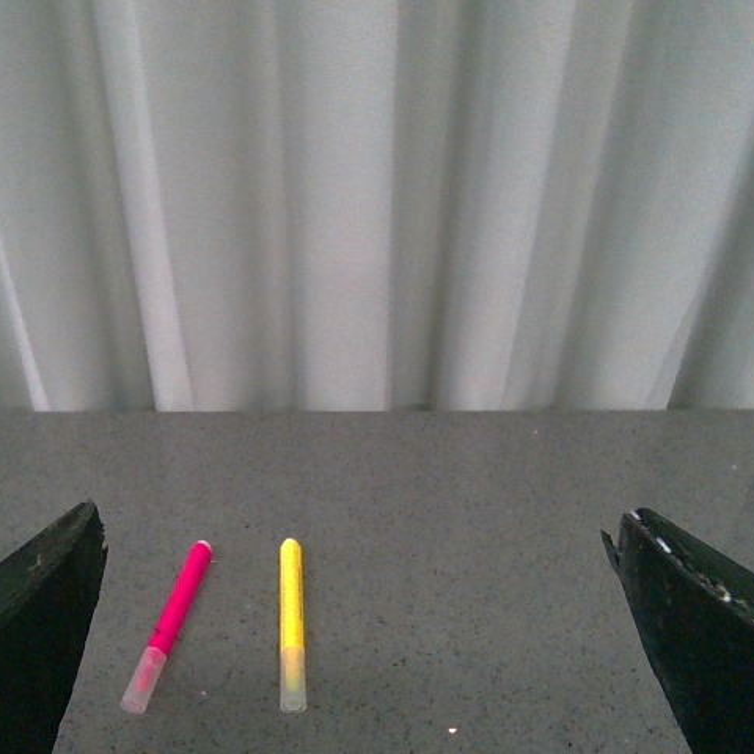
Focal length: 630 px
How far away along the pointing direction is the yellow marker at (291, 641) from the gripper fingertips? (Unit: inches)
Around 7 inches.
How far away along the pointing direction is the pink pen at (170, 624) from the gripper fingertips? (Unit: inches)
Around 8 inches.
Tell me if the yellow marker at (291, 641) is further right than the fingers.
Nope.
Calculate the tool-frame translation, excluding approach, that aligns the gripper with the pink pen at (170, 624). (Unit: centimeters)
Left: 9 centimeters, then down: 27 centimeters.
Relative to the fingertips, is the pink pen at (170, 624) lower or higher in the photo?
Lower.
